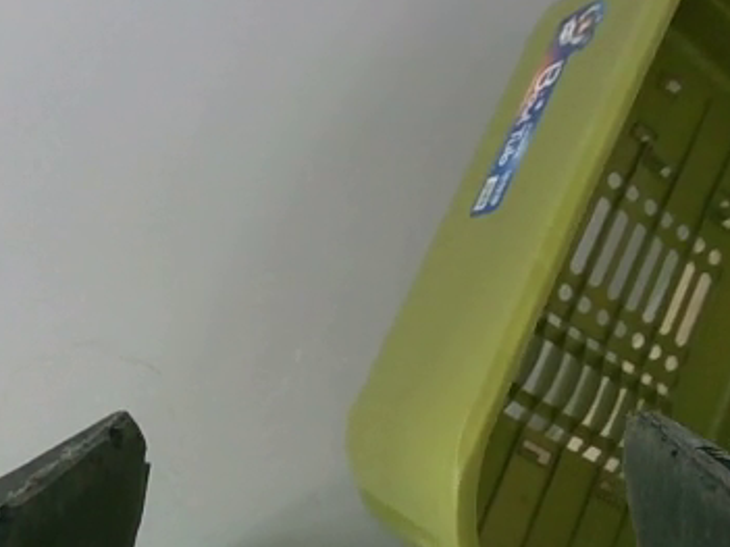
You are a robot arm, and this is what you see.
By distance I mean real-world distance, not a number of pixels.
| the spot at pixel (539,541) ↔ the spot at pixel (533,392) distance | 8.5 centimeters |
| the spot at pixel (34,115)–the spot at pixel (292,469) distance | 30.3 centimeters |
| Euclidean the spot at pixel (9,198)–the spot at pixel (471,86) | 31.2 centimeters |
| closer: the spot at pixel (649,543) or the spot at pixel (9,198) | The spot at pixel (649,543) |
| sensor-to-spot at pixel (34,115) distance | 48.0 centimeters |
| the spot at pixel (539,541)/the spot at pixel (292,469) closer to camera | The spot at pixel (539,541) |
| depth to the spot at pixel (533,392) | 45.4 centimeters |
